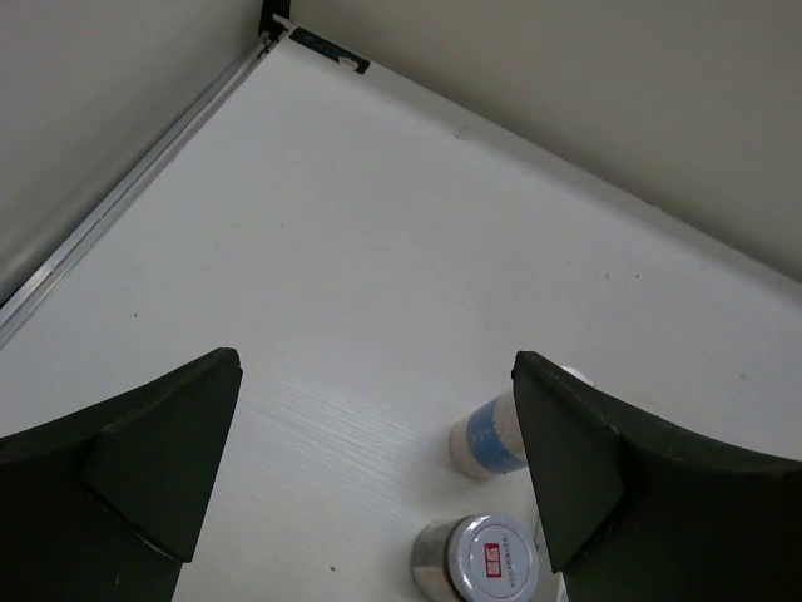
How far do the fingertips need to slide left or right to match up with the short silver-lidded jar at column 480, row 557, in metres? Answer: 0.06 metres to the right
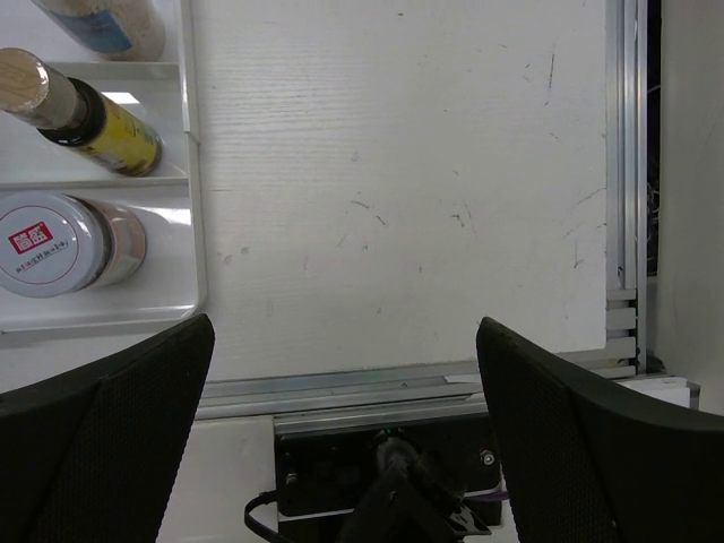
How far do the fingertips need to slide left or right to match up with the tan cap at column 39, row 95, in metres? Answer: 0.13 metres to the left
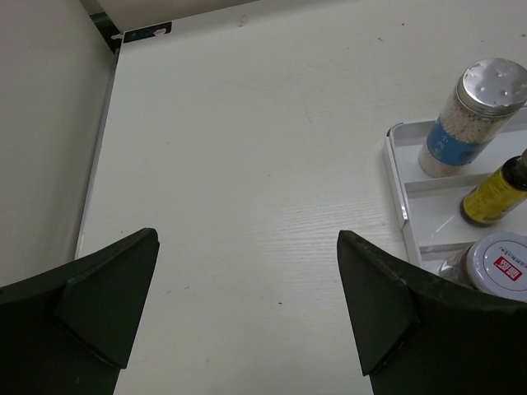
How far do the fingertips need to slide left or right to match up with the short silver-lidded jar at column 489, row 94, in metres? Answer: 0.21 metres to the right
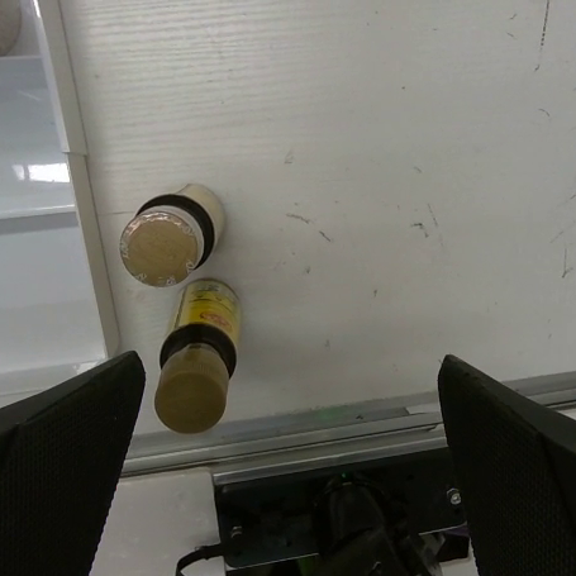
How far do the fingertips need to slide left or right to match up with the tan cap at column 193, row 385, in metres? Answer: 0.04 metres to the left
